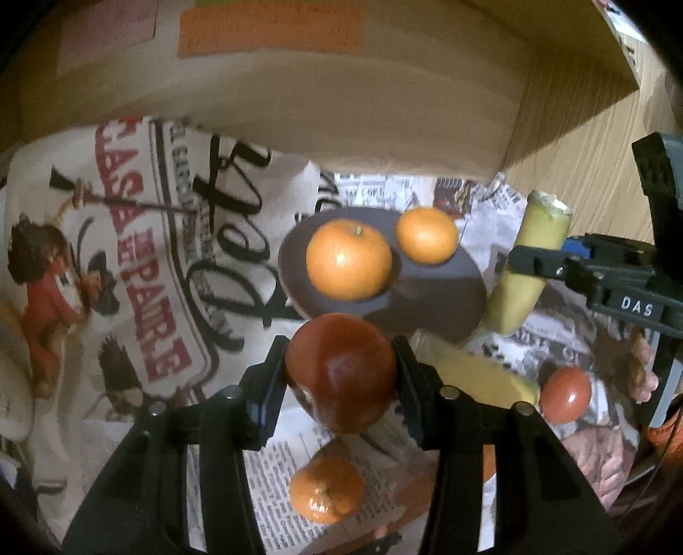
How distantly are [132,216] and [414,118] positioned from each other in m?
0.349

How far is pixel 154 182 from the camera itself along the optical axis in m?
0.154

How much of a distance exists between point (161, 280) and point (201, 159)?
0.112 metres

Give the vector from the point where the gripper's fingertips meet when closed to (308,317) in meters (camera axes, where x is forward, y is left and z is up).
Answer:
(0.046, 0.022, 0.006)

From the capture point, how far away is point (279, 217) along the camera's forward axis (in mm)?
272

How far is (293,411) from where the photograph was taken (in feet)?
0.482

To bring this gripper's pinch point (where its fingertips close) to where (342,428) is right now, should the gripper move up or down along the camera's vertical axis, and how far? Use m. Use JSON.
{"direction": "down", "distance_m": 0.027}

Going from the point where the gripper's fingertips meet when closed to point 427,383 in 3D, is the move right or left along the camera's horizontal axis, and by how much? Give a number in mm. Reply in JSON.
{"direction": "right", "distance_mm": 30}

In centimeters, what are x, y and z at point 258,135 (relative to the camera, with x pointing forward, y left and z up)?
(26.4, 9.7, 16.3)

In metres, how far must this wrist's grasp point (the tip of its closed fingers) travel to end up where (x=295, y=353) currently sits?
0.037

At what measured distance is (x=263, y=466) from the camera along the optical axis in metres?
0.116

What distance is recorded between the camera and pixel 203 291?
0.200m

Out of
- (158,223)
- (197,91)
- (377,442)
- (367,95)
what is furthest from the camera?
(367,95)

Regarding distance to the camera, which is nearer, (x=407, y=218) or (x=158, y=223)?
(x=158, y=223)

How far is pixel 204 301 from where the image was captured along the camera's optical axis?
0.192 metres

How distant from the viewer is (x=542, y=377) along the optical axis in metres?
0.169

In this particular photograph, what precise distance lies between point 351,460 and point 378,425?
0.098ft

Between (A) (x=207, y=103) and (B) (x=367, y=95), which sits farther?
(B) (x=367, y=95)

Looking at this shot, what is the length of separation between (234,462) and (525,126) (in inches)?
21.07

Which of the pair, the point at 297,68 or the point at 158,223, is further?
the point at 297,68

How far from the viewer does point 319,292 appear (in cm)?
20.9

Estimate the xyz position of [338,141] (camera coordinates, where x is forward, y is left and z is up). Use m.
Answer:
(0.302, 0.004, 0.170)

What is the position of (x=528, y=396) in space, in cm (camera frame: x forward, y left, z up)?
(12.8, -12.4, -8.1)

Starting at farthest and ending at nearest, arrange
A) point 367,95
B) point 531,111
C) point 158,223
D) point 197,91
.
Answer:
point 531,111
point 367,95
point 197,91
point 158,223

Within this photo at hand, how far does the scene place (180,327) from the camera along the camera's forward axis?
0.173 m

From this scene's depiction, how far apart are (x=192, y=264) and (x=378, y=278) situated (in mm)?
169

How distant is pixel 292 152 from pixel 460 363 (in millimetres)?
288
